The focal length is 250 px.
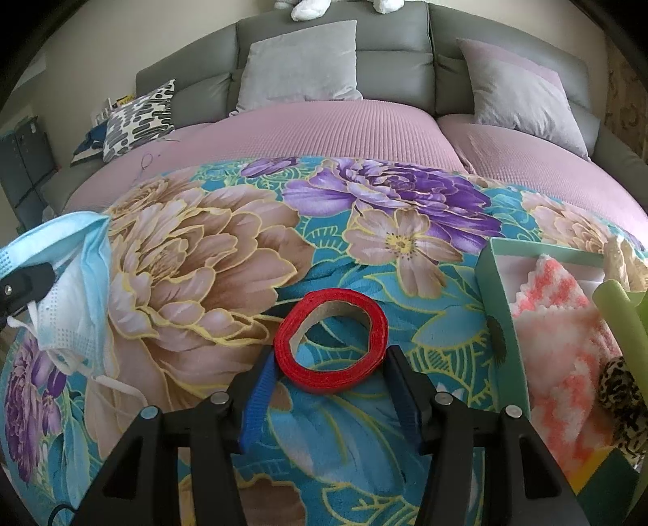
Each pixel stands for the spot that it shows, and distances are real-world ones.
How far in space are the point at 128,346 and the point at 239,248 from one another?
0.12 m

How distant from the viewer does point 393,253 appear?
163mm

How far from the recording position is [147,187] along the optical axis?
307mm

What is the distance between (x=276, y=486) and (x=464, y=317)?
132 mm

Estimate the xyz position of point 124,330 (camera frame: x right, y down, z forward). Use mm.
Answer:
(-154, 33, 139)

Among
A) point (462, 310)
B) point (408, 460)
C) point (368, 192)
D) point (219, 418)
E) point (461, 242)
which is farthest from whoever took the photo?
point (368, 192)

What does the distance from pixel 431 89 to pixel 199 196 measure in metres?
0.80

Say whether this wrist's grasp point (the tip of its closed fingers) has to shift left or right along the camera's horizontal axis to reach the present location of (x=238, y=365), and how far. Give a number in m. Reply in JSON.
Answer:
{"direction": "left", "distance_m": 0.049}

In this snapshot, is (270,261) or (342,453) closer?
(342,453)

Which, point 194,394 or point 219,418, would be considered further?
point 194,394

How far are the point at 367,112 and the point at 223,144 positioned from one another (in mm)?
305

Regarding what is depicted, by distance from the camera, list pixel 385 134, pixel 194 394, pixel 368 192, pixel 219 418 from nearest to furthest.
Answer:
pixel 219 418, pixel 194 394, pixel 368 192, pixel 385 134

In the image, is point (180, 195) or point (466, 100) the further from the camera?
point (466, 100)

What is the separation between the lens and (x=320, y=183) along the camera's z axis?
23.4 centimetres

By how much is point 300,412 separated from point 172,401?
7.5 centimetres

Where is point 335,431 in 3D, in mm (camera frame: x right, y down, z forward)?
(3, 66, 99)

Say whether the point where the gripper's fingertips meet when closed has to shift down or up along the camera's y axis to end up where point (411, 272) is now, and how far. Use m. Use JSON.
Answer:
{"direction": "up", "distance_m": 0.045}

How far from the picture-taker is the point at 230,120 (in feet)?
1.74

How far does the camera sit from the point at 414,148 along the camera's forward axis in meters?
0.31

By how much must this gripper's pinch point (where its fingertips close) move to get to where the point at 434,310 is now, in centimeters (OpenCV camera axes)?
(6.0, -2.3, 0.4)

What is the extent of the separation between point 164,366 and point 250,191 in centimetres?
18.8

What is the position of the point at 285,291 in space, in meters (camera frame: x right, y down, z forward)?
(-0.026, 0.004, 0.151)

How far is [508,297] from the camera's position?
12.5cm

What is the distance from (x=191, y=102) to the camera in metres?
0.73

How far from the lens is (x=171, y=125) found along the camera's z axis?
754mm

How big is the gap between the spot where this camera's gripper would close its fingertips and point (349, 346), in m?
0.01

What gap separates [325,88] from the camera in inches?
21.04
